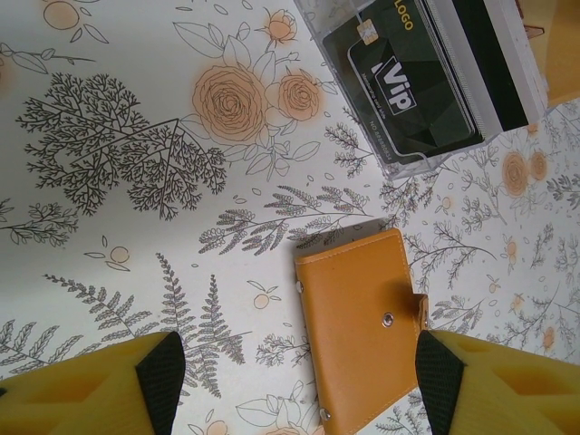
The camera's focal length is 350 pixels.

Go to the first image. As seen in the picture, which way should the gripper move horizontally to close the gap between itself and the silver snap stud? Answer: right
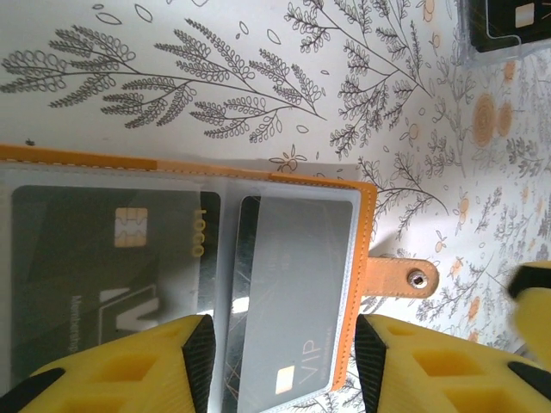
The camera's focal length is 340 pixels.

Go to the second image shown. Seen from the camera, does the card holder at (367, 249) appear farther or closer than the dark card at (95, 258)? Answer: farther
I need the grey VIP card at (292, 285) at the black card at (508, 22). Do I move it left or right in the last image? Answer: right
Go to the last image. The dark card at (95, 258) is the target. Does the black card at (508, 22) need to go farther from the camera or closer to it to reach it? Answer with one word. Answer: closer
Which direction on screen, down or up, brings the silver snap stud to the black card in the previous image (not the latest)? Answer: up
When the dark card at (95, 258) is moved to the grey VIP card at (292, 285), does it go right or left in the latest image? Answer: right
